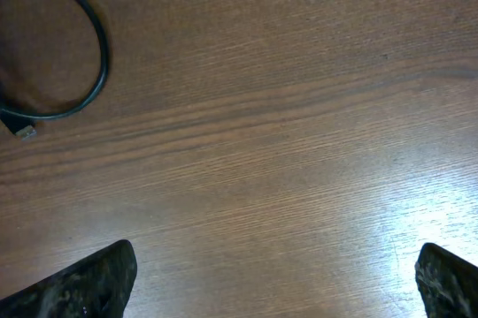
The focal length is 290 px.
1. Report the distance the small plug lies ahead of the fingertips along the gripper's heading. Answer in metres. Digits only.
0.160
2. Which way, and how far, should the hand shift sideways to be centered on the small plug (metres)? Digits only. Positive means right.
-0.221
